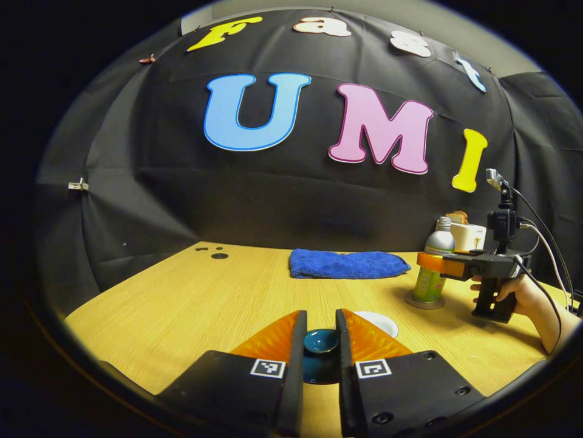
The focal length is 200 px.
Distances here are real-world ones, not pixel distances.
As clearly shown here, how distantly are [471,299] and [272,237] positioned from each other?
2.065ft

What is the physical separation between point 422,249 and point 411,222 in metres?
0.164

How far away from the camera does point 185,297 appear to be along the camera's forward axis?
0.998ft

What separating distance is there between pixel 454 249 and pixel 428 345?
0.692 ft

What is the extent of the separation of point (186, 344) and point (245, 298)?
6.69 inches

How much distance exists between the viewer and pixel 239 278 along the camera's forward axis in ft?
1.413

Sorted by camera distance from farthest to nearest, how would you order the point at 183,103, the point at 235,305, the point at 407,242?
the point at 407,242 > the point at 183,103 > the point at 235,305

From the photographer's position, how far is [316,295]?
367mm

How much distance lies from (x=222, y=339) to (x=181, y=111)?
72.9 centimetres

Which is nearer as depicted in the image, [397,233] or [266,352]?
[266,352]

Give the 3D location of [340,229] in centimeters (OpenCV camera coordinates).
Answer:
(16.3, 4.0, 63.6)

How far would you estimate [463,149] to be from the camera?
0.515 m

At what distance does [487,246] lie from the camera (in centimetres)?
45.1

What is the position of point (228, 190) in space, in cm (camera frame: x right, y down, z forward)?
(-20.5, -10.3, 60.3)

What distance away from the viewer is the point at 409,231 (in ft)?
2.071

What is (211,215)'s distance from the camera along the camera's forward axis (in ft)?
2.076

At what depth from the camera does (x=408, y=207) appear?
602 millimetres

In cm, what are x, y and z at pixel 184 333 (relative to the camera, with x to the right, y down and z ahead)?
(-16.2, 18.0, 20.2)

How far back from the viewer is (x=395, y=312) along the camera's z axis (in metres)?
0.284

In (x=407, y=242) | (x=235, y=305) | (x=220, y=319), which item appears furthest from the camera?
(x=407, y=242)

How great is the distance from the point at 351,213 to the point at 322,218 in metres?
0.097

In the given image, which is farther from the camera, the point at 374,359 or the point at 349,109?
the point at 349,109

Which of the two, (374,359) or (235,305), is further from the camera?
(235,305)
